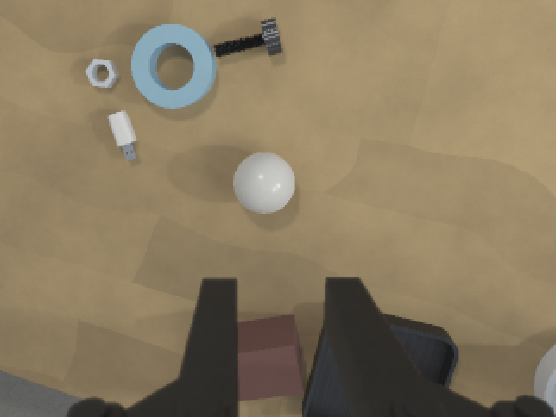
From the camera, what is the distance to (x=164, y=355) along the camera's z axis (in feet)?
1.371

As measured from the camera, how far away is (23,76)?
0.367 meters

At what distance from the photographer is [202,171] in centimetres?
38.0

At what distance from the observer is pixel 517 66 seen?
1.173 feet

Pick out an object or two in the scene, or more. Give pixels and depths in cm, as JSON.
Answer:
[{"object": "nut", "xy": [94, 76], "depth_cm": 35.8}, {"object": "plug", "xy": [123, 133], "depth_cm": 36.2}, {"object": "bolt", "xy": [254, 42], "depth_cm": 34.3}, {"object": "ball", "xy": [263, 183], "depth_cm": 33.8}, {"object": "block", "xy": [270, 359], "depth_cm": 36.1}]

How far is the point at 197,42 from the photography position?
0.340 m

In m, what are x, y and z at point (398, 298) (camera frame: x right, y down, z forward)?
(0.088, 0.067, 0.400)

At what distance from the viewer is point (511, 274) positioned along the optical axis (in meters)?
0.393

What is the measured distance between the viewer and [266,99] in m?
0.367

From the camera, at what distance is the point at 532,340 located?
40.4cm

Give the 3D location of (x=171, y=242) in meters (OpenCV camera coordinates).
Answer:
(-0.083, 0.026, 0.395)
